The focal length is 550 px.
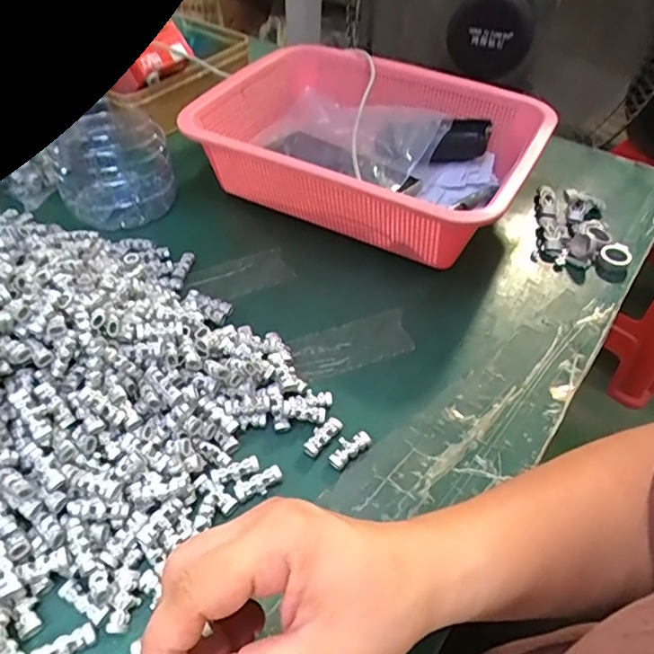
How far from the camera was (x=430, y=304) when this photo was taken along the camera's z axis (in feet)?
1.49

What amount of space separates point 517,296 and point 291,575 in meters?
0.34

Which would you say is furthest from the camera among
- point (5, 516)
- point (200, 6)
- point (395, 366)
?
point (200, 6)

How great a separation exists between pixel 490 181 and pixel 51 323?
402mm

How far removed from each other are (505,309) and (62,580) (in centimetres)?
36.2

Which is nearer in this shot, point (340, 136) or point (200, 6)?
point (340, 136)

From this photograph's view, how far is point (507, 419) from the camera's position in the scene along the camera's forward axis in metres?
0.38

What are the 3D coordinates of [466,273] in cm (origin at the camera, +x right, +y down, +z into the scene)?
(12.0, -4.6, 47.4)

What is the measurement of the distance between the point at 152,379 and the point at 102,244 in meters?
0.17

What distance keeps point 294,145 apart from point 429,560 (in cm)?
40.1

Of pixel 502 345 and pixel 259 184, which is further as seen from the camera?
pixel 259 184

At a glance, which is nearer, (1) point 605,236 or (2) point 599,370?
(1) point 605,236

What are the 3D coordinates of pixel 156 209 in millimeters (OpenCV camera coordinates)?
(-163, -112, 531)

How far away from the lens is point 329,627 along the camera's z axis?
19.6 centimetres

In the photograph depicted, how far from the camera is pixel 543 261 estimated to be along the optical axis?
1.590 feet

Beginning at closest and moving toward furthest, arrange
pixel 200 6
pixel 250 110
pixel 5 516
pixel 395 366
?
pixel 5 516
pixel 395 366
pixel 250 110
pixel 200 6

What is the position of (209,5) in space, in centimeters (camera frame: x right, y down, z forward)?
(-35.8, -98.1, 169.2)

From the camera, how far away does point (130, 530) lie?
12.14 inches

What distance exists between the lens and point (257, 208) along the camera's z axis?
0.53 metres

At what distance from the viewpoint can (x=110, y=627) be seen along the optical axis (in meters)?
0.28

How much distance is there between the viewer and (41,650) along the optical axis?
0.28 meters

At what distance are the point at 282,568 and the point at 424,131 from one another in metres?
0.42

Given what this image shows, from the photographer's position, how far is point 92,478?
0.32 metres
